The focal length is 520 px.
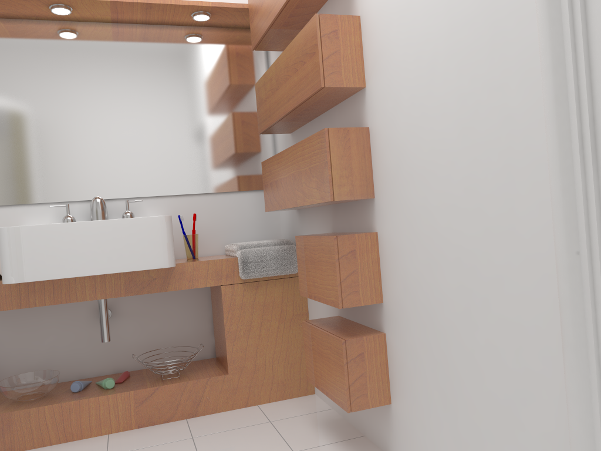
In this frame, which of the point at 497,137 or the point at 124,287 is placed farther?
the point at 124,287

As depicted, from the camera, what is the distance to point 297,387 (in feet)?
8.31

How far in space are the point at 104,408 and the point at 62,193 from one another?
1.04 meters

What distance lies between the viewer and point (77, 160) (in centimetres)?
256

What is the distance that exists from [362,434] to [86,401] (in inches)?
46.4

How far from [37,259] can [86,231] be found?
0.20 meters

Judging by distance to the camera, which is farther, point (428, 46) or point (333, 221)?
point (333, 221)

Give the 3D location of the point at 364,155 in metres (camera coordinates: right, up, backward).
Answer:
(0.22, 0.24, -1.78)

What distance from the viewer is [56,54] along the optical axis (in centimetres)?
254

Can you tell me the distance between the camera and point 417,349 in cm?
160

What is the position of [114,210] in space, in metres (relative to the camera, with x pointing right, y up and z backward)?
(-0.94, 0.08, -2.62)

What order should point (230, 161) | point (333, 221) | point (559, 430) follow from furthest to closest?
point (230, 161)
point (333, 221)
point (559, 430)

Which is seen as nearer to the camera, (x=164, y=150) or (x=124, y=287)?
(x=124, y=287)

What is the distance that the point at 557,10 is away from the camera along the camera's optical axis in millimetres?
951

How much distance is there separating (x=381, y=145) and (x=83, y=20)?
68.8 inches

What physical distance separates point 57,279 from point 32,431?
2.08 ft

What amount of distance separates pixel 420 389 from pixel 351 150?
80cm

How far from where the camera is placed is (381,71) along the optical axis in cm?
167

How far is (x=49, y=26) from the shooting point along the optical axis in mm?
2532

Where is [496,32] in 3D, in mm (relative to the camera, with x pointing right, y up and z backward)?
(437, 432, -1162)

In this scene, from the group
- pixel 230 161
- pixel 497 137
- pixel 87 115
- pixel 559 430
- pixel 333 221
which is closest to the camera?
pixel 559 430

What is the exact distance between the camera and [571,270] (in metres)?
0.96

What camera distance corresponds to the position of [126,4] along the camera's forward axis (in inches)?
95.7
